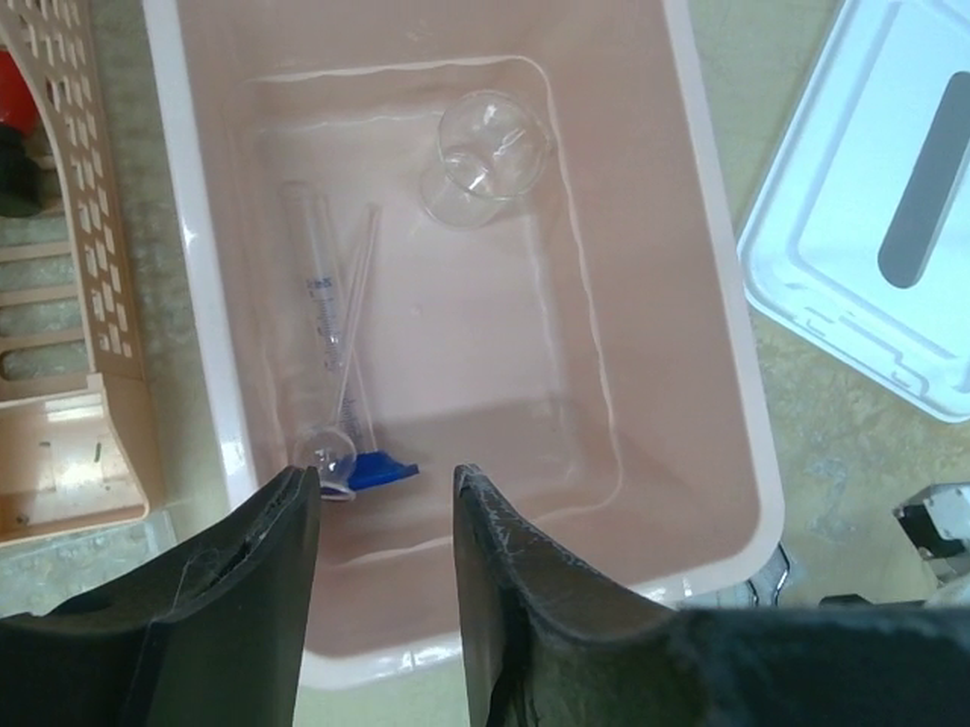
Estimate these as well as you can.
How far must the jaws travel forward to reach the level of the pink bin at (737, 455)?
Estimated 7.3 cm.
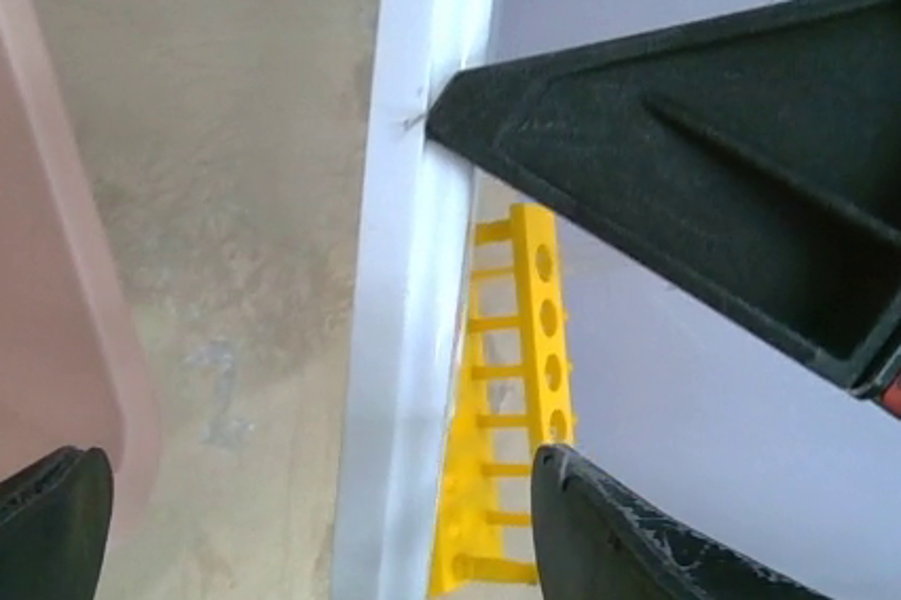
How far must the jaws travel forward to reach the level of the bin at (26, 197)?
Estimated 8.6 cm.
